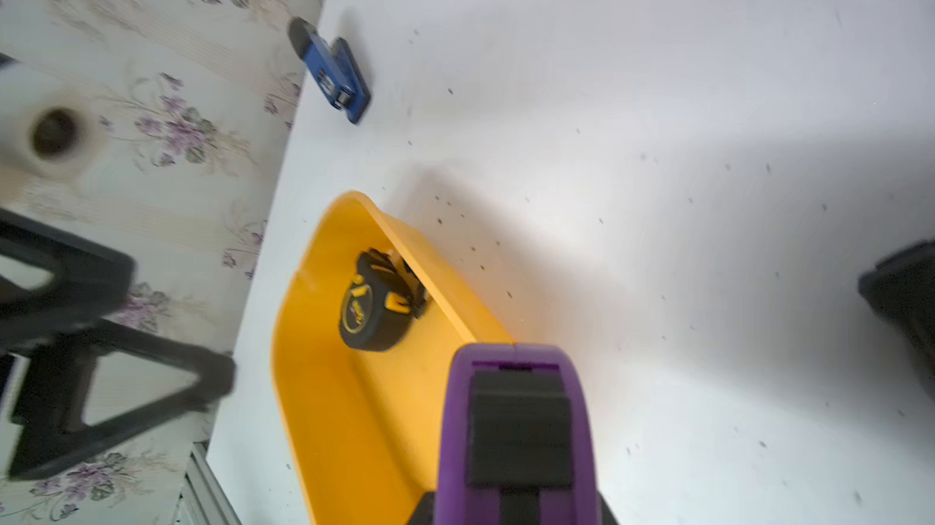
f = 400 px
The depth of the black tape measure at pixel (381, 307) is thirty centimetres.
The black tape measure at pixel (381, 307) measures six centimetres across.
